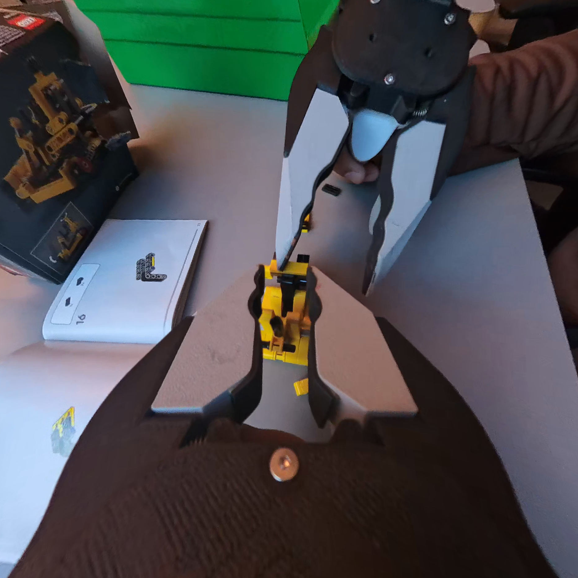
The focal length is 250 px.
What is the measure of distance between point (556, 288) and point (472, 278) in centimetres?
8.3

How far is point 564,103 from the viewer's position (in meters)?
0.21

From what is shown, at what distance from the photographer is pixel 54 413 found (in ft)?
0.46

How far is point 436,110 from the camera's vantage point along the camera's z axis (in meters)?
0.14

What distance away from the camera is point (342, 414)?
0.07 meters

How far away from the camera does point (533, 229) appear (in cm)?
21.4

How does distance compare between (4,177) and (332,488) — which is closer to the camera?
(332,488)

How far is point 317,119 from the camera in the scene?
5.49 inches

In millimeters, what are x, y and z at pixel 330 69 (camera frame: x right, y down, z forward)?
(23, -121, 138)

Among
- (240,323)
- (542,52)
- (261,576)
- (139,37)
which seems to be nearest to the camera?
(261,576)

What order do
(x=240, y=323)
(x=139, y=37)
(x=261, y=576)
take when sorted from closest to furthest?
(x=261, y=576), (x=240, y=323), (x=139, y=37)

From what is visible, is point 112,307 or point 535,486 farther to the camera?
point 112,307

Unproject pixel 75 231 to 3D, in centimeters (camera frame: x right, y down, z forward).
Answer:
(-18.4, -5.0, 21.4)

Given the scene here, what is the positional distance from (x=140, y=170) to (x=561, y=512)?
42.1cm

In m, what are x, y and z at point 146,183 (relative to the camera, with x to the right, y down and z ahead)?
(-0.152, -0.112, 0.265)

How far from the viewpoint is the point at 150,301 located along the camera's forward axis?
7.42 inches

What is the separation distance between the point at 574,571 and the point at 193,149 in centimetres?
42.5

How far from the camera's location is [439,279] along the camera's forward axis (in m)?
0.20

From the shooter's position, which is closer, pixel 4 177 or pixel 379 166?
pixel 4 177

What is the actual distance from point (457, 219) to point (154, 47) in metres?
0.41

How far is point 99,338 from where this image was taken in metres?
0.18

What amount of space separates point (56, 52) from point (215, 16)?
0.584 ft

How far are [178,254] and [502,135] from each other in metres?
0.31
